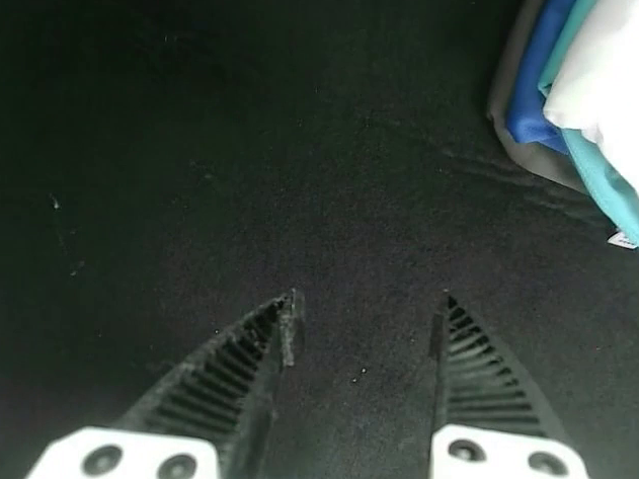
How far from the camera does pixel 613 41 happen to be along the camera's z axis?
0.159m

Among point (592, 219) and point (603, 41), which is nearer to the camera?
point (603, 41)

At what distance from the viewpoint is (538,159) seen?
0.808ft

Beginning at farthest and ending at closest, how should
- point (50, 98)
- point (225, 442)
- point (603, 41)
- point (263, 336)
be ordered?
point (50, 98), point (603, 41), point (263, 336), point (225, 442)

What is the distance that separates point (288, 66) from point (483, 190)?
12.5 centimetres

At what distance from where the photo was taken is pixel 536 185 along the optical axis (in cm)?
25.6

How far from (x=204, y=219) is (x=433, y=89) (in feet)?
0.459

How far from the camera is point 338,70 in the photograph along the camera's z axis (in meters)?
0.241

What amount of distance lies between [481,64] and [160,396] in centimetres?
23.1

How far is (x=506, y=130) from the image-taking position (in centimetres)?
24.3

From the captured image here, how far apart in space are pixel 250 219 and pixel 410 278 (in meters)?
0.093

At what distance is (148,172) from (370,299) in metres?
0.135

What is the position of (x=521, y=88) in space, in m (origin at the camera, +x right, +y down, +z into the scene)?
(0.094, -0.071, 0.216)

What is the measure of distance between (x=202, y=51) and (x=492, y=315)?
211 mm

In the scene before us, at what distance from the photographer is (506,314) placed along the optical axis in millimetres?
260

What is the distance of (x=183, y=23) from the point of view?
0.762 feet

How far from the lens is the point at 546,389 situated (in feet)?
0.873

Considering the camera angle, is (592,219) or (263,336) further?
(592,219)

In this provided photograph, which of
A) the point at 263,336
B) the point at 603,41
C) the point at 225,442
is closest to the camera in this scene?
the point at 225,442

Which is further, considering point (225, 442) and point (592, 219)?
point (592, 219)

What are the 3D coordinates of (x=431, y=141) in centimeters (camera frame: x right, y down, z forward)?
(6.1, -5.3, 24.8)

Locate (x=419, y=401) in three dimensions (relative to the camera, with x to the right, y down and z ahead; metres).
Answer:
(0.056, 0.090, 0.259)

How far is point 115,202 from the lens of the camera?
0.236 metres
